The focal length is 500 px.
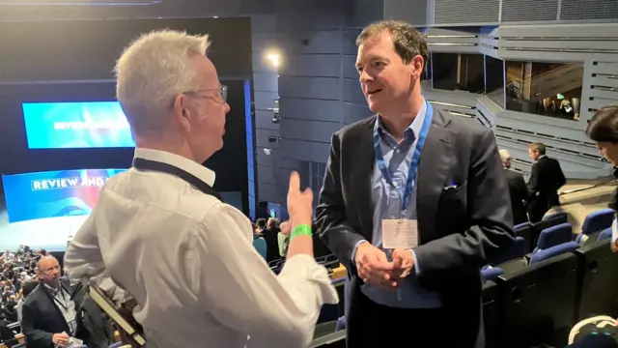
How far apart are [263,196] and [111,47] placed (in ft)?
18.8

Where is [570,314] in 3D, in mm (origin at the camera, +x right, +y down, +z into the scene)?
(1536, 826, 2922)

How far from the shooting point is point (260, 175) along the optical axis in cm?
1413

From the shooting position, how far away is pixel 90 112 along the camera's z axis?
439 inches

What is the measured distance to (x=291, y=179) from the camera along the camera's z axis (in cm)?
136

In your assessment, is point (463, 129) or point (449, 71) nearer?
point (463, 129)

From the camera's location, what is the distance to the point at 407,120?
1.56 metres

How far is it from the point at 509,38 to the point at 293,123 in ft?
19.3

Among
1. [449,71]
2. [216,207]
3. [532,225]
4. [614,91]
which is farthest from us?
[449,71]

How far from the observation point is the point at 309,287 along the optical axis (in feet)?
3.65

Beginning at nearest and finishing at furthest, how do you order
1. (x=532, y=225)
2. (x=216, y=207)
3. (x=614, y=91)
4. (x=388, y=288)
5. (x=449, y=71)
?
(x=216, y=207)
(x=388, y=288)
(x=532, y=225)
(x=614, y=91)
(x=449, y=71)

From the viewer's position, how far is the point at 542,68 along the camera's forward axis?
26.5 ft

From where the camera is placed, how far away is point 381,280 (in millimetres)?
1454

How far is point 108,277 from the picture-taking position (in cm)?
129

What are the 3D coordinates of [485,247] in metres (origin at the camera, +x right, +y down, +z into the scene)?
(0.52, 0.22, 1.47)

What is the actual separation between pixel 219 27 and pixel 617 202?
9237 mm

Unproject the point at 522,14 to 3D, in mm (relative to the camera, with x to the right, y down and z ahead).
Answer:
(3450, -2578, 8016)

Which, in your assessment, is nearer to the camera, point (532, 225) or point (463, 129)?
point (463, 129)

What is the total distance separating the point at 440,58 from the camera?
35.6 feet

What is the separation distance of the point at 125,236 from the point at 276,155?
1258 cm

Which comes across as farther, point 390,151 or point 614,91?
point 614,91

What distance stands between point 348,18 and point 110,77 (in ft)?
17.5

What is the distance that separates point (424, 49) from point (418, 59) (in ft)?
0.16
